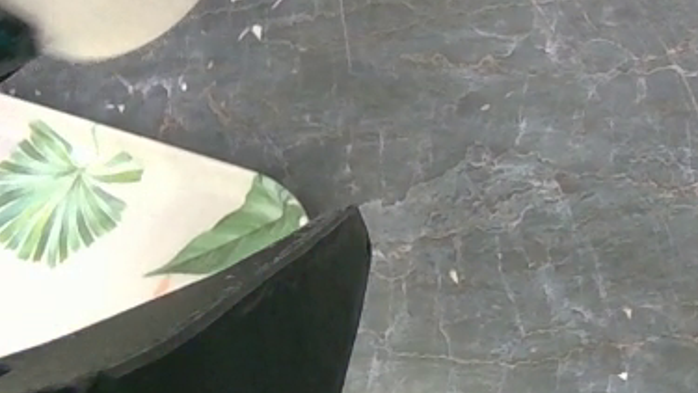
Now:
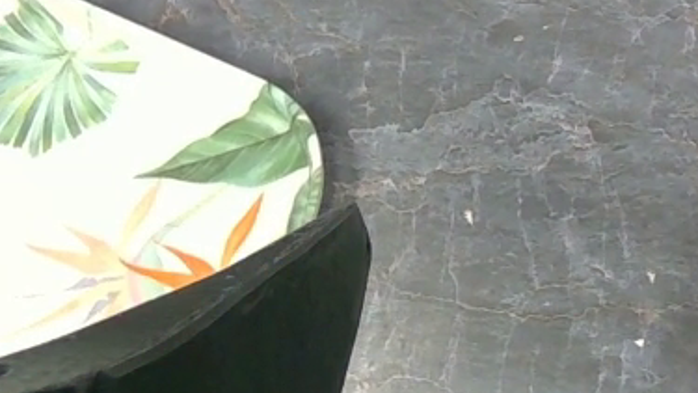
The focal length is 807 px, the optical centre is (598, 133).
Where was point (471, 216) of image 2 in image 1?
[457, 276]
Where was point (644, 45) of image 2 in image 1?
[601, 99]
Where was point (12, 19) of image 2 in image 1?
[25, 145]
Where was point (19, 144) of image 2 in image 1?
[38, 257]
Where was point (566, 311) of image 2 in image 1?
[552, 354]
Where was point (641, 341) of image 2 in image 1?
[624, 374]
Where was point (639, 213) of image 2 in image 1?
[611, 254]
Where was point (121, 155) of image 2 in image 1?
[131, 257]
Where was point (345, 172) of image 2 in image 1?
hidden
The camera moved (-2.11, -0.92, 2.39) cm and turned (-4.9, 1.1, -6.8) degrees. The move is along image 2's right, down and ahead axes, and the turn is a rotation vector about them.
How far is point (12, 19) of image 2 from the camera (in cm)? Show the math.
Same point in image 1: (25, 145)
Lens distortion: too large to triangulate
Depth by eye ≈ 33.8 cm
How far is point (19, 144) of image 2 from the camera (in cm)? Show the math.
Same point in image 1: (38, 257)
Lens distortion: too large to triangulate
Depth by eye ≈ 32.1 cm
